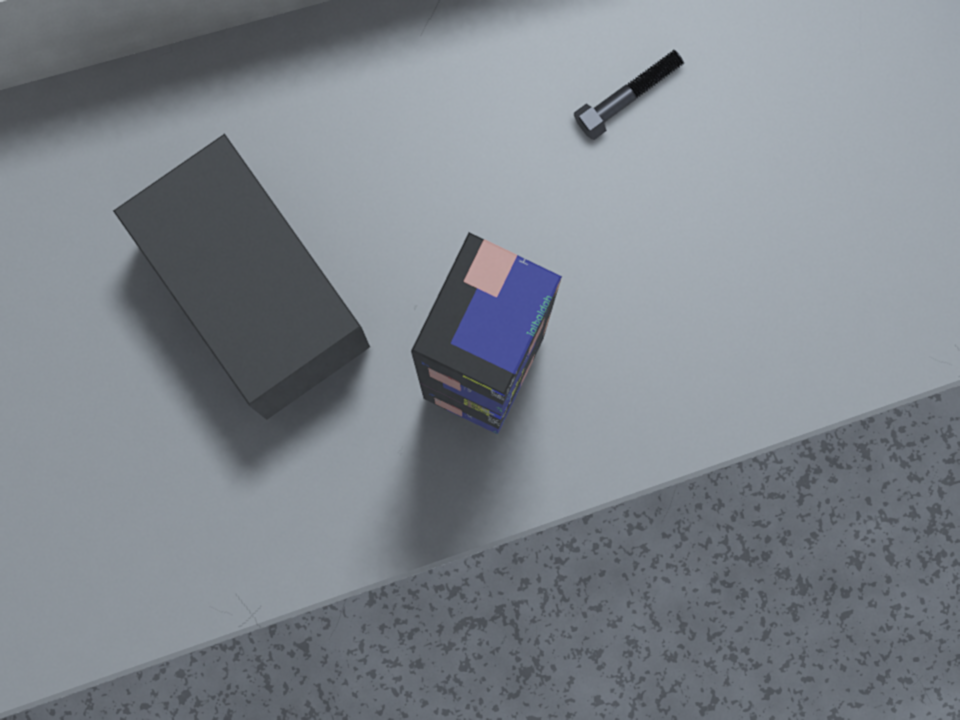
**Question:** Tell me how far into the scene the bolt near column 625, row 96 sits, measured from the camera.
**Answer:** 948 millimeters

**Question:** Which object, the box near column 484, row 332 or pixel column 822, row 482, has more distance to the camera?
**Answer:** Pixel column 822, row 482

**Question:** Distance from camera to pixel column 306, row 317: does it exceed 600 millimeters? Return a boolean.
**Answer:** True

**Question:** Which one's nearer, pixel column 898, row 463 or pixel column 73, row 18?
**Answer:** Pixel column 73, row 18

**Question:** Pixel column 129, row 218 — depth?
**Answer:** 875 millimeters

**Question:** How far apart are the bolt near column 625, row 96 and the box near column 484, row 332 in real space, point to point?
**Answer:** 230 millimeters

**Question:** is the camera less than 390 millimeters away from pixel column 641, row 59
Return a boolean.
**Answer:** False

